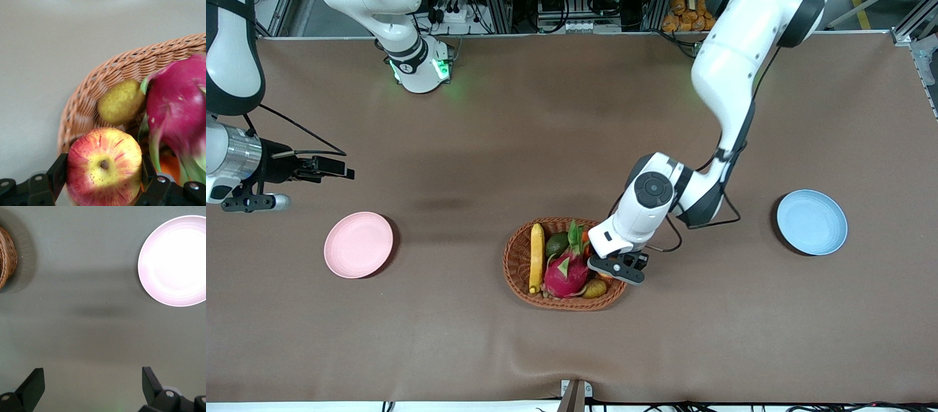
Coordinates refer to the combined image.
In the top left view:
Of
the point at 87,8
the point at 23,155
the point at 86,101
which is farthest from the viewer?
the point at 87,8

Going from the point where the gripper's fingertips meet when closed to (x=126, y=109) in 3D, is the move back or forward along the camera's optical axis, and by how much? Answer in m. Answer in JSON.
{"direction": "forward", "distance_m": 0.034}

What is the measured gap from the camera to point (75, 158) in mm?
134

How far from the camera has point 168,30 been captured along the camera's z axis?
274mm

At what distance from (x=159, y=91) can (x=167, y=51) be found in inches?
2.39

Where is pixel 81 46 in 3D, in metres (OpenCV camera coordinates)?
(-0.035, -0.092, 0.274)

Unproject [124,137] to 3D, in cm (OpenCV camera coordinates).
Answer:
(1.8, 2.8, 13.6)

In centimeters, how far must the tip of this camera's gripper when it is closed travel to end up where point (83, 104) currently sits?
8.0

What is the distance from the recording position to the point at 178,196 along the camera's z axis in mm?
99

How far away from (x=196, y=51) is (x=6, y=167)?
0.32 metres

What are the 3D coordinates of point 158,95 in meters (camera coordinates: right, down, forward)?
(0.062, -0.008, 0.182)

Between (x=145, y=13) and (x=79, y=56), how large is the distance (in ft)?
0.44

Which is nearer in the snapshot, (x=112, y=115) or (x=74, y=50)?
(x=112, y=115)

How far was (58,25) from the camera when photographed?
0.28m

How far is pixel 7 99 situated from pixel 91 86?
0.493ft

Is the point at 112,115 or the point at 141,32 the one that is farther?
the point at 141,32

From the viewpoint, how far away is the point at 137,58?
0.667ft

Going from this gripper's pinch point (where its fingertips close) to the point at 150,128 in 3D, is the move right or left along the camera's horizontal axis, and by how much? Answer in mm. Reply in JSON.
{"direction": "right", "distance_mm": 52}

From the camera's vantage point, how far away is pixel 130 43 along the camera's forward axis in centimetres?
27.3

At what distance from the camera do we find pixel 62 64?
27.1 cm

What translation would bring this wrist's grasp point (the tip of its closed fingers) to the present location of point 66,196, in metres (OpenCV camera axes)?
(-0.057, 0.076, 0.088)

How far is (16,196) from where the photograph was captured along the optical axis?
105mm

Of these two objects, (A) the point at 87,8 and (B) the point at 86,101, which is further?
(A) the point at 87,8

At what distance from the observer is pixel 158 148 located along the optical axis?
163 mm

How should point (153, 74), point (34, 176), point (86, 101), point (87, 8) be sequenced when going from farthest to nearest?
point (87, 8) → point (86, 101) → point (153, 74) → point (34, 176)

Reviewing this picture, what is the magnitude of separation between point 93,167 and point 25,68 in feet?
0.69

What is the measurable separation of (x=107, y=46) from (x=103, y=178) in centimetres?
20.9
